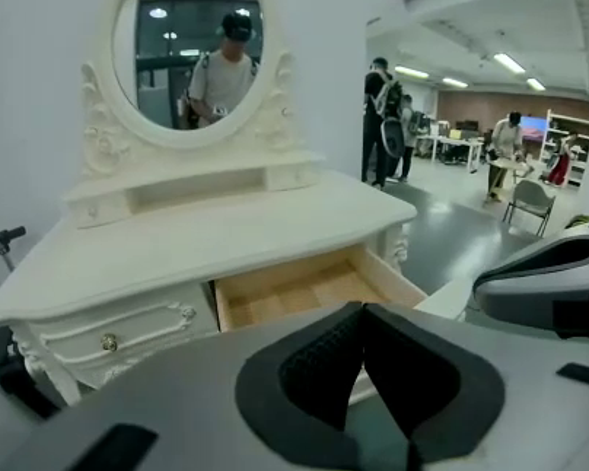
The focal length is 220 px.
Pixel <261, 353> — depth? In cm, please. A rough figure will do. Digits only.
=> 8
Distance of pixel <209, 231> relative to pixel <343, 56>? In cm, please. A rough figure will do. Digits only.
=> 75
I'm trying to figure out if pixel <343, 56> or pixel <465, 70> is closer to the camera. Which?
=> pixel <343, 56>
how far away is pixel <387, 32> from the camera in this shot
In cm, please. A rough figure will do. Digits only.
=> 232
I'm wondering how far pixel <387, 32> is from pixel <261, 353>. In cm, please. A rough figure will do. Digits only.
=> 409
How far back from the lens is pixel <207, 318>? In cm, please. A rough figure will do. Digits only.
=> 44
From pixel <465, 70>, how far is pixel <445, 9>? In cm, please. A rough figure will do. Digits only.
=> 292
